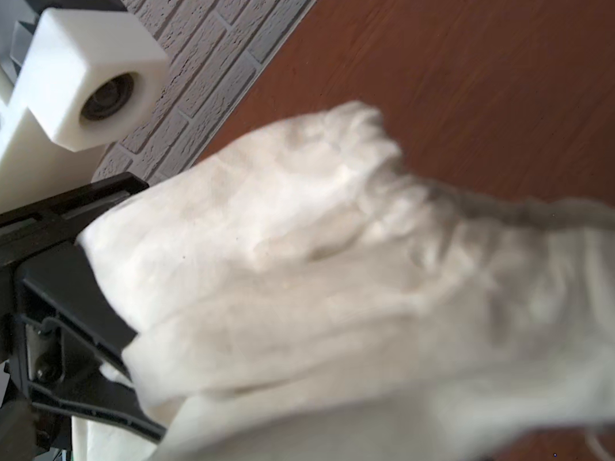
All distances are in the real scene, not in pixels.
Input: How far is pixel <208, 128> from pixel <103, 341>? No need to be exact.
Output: 662 mm
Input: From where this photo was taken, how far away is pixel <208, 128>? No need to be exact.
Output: 718 mm
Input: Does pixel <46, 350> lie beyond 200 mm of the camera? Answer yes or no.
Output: No
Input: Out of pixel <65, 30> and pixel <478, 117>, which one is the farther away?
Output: Pixel <478, 117>
